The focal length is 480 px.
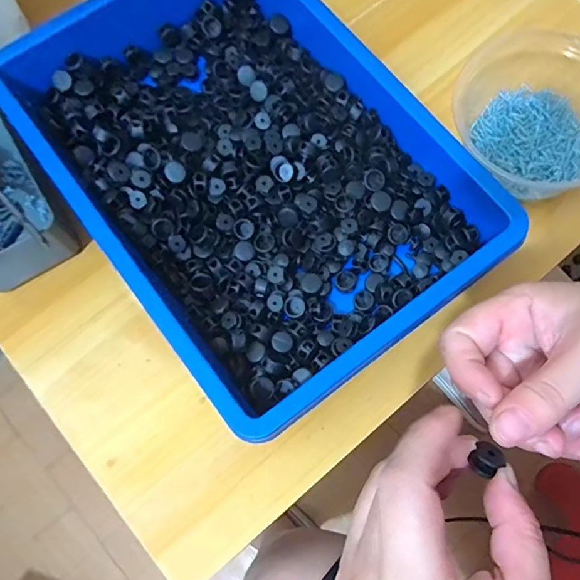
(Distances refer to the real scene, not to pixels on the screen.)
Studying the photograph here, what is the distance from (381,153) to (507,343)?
229 mm

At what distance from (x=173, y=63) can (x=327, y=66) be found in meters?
0.143

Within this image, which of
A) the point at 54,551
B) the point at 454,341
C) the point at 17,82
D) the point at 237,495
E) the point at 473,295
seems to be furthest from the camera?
the point at 54,551

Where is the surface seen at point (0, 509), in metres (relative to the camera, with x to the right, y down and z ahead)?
(-0.491, 0.383, 0.861)

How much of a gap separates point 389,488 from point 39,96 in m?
0.446

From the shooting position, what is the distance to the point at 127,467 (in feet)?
1.188

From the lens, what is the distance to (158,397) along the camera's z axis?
0.384m

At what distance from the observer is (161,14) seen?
0.466 metres

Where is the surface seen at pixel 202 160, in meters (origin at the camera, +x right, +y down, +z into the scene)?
(-0.066, -0.099, 0.410)

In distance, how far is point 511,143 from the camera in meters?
0.398

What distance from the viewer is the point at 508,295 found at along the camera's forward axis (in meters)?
0.209

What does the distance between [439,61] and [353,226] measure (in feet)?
0.683

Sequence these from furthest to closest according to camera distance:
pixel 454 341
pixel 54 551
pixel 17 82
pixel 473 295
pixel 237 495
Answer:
pixel 54 551 > pixel 17 82 > pixel 473 295 > pixel 237 495 > pixel 454 341

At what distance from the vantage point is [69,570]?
808 mm

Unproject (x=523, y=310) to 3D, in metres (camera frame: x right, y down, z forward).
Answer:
(0.105, 0.009, 0.202)

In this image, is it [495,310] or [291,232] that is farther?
[291,232]

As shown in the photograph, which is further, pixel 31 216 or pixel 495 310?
pixel 31 216

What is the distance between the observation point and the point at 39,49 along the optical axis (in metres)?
0.444

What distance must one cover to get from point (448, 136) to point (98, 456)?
350 mm

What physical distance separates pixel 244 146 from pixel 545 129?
249 millimetres

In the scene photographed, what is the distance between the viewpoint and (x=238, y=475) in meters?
0.351

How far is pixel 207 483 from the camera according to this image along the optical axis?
35.0 cm
